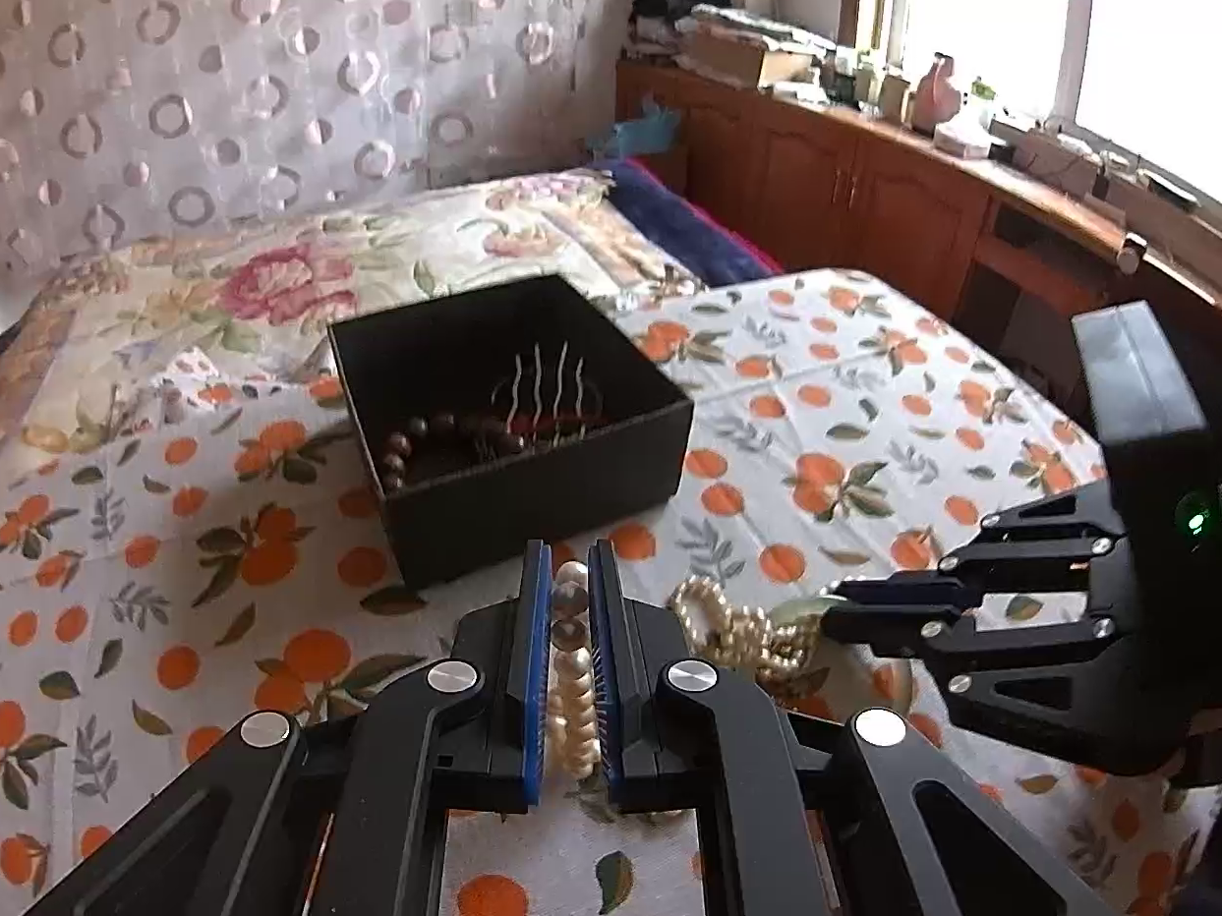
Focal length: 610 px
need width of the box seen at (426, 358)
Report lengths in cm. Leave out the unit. 14.4
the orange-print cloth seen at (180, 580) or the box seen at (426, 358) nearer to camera orange-print cloth
